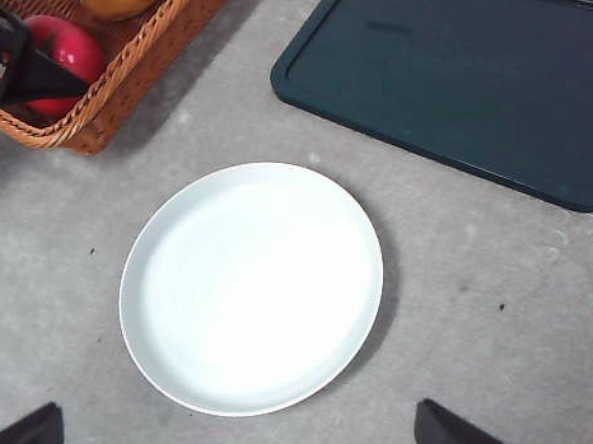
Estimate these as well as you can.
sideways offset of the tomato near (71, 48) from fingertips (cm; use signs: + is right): -13.3
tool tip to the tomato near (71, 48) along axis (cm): 38.9
